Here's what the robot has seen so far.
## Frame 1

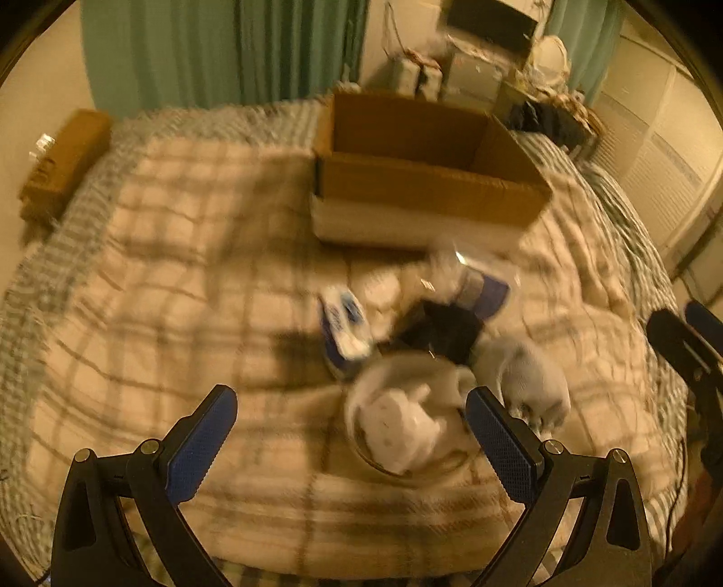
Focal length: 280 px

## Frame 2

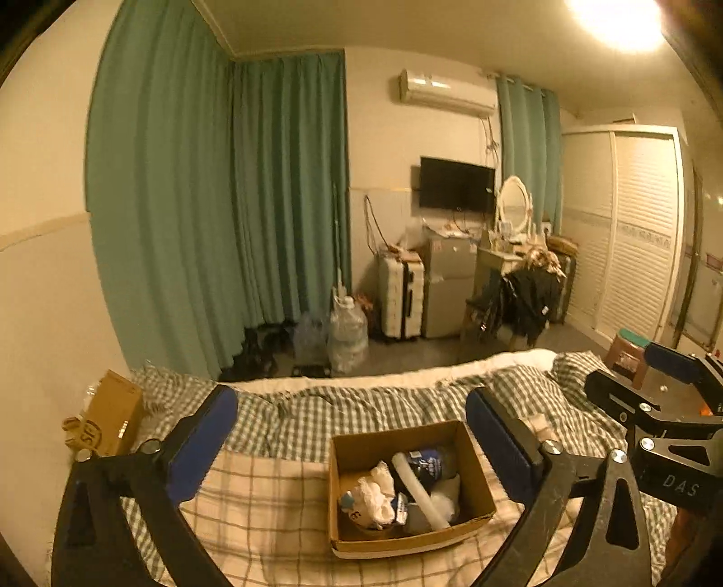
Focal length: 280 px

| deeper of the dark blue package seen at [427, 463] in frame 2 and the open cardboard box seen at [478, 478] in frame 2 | dark blue package |
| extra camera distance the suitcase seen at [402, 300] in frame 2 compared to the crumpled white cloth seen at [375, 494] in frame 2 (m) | 1.632 |
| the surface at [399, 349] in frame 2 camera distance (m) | 1.989 |
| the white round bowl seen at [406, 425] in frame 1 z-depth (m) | 0.135 |
